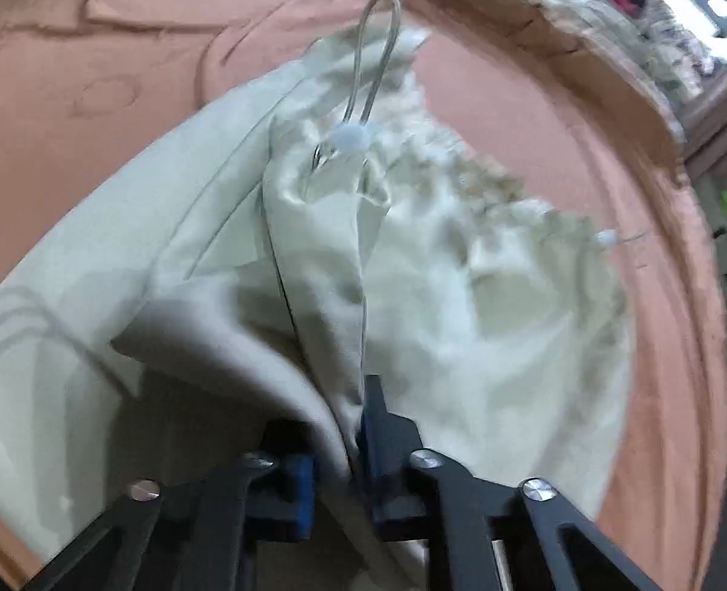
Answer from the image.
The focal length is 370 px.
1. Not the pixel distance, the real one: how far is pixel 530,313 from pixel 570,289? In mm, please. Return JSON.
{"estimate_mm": 48}
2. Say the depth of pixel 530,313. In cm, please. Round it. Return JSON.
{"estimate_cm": 20}
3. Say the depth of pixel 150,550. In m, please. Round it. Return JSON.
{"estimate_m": 0.05}
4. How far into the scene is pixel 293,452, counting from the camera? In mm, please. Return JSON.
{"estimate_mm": 87}
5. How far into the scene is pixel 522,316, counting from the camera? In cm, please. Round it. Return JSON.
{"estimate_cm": 20}
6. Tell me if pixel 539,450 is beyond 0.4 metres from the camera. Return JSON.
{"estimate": false}
